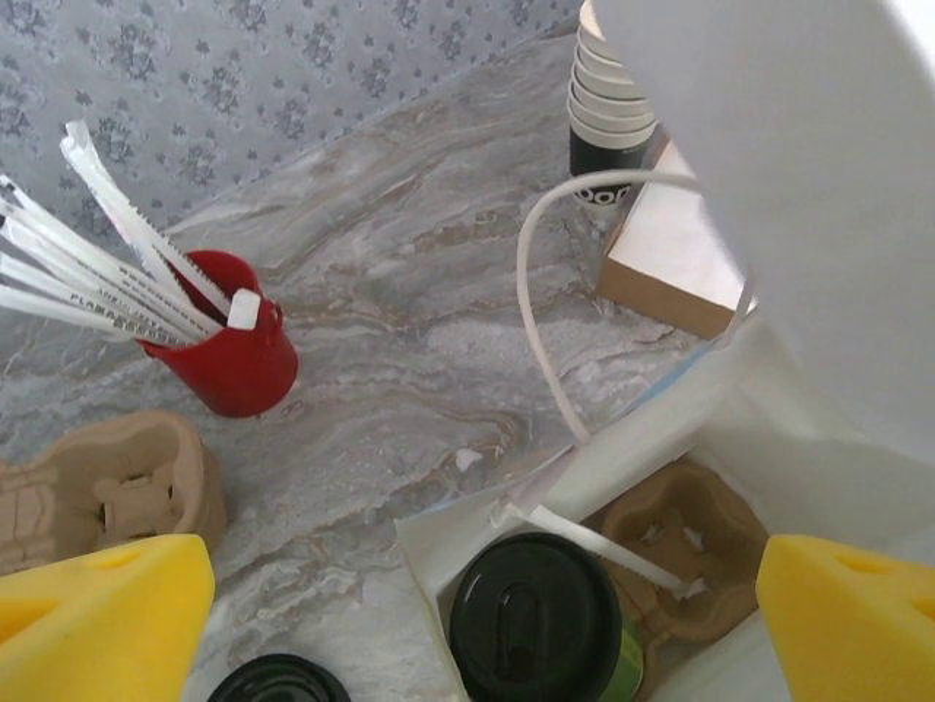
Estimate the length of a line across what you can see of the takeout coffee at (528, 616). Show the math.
Real size: about 8.5 cm
Opposite edges: (449, 616), (621, 616)
Size in pixels = 621 - 449 = 172 px
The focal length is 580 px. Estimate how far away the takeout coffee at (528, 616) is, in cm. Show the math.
Distance = focal length * real size / size in pixels = 580 * 8.5 / 172 = 28.7 cm
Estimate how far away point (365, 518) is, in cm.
45.2
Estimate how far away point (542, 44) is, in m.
0.769
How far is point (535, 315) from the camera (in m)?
0.545
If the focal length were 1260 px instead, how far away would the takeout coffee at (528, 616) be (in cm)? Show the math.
Distance = focal length * real size / size in pixels = 1260 * 8.5 / 172 = 62.3 cm
